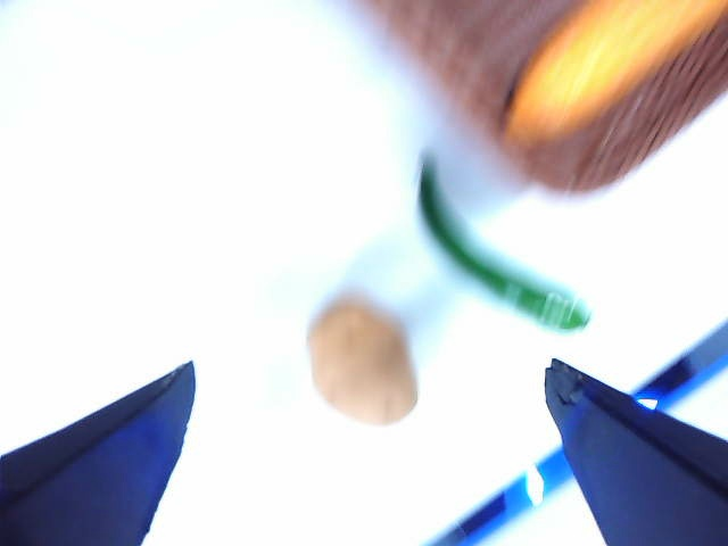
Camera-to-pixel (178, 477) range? The depth of pixel (178, 477) is 8.0 cm.
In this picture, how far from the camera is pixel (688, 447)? Pixel (688, 447) sits 7.0 cm from the camera.
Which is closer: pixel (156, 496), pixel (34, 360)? Weighing pixel (156, 496) against pixel (34, 360) for camera distance, the nearer is pixel (156, 496).
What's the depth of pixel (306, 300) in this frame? The picture puts pixel (306, 300) at a depth of 36.7 cm.
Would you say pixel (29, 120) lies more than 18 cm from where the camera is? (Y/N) Y
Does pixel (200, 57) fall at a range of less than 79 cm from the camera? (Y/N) Y
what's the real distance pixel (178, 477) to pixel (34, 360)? The distance from pixel (178, 477) to pixel (34, 360) is 37.5 cm.
